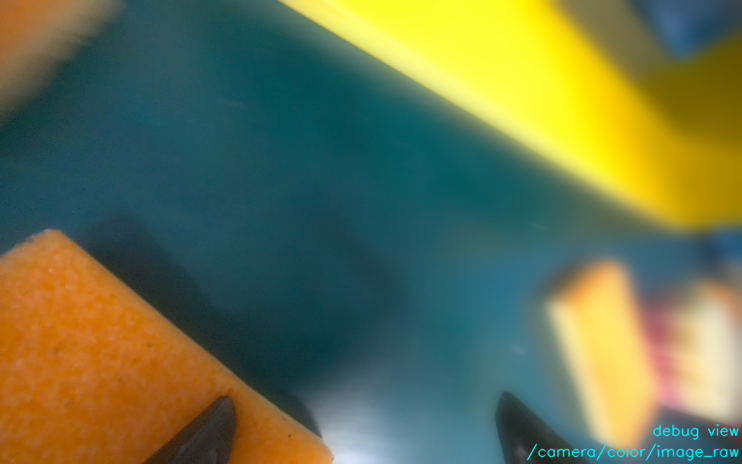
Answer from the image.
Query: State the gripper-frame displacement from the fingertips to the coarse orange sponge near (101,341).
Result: 8.0 cm to the left, 3.1 cm up, 0.0 cm forward.
